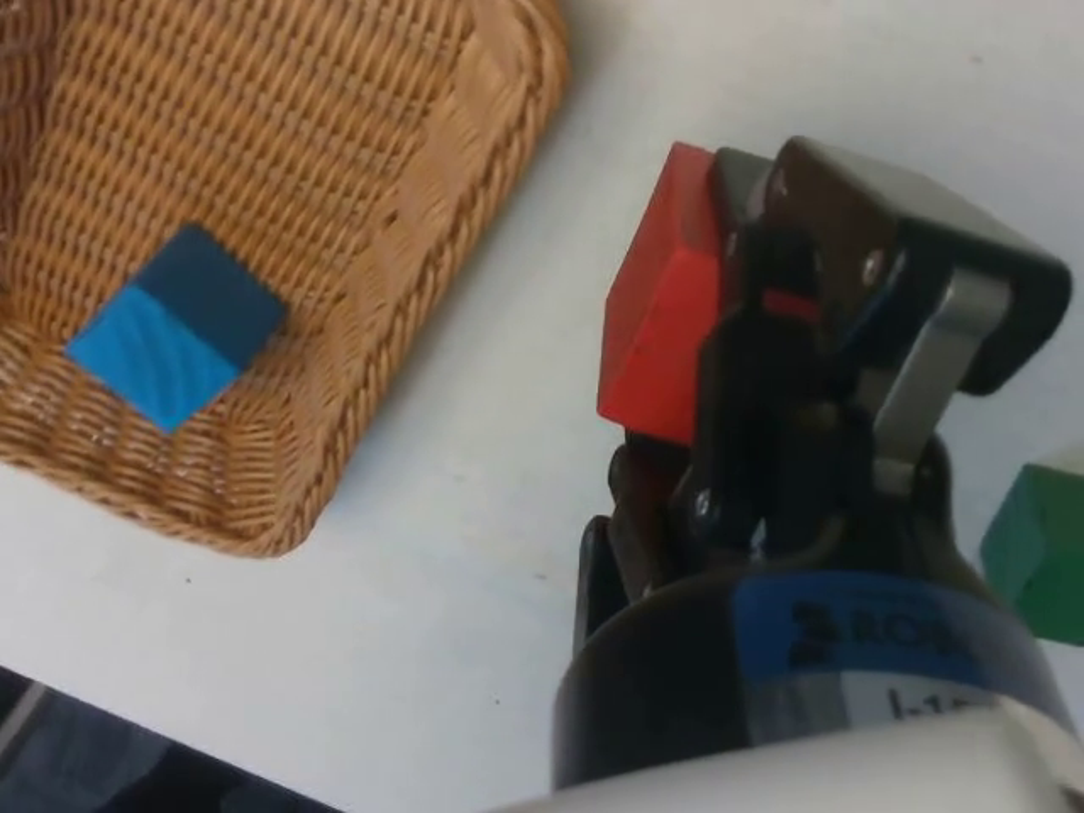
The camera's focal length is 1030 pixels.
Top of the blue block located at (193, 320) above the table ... 68 mm
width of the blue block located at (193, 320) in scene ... 67 mm
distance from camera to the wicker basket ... 374 mm
